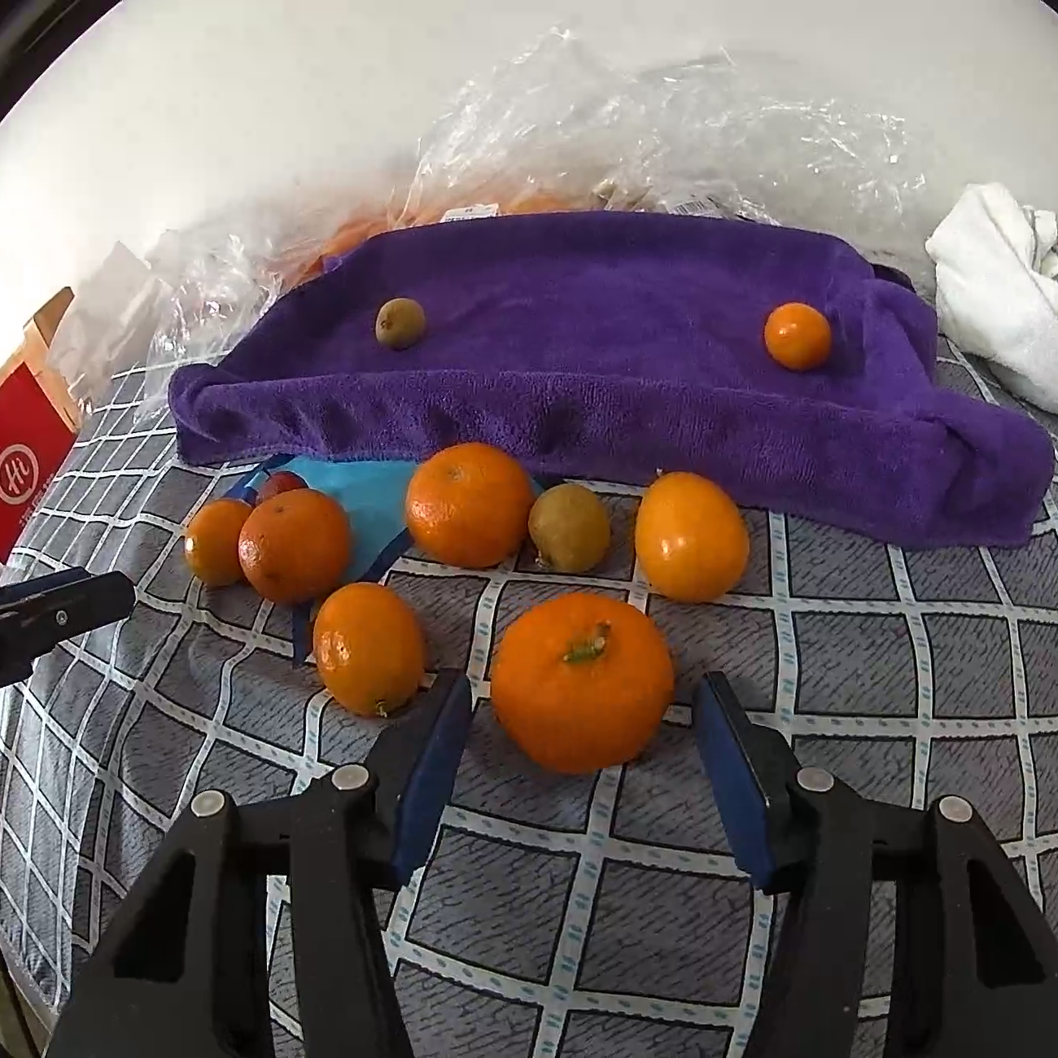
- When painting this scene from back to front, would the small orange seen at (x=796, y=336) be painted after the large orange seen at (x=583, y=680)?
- no
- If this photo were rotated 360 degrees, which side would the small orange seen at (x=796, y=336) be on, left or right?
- right
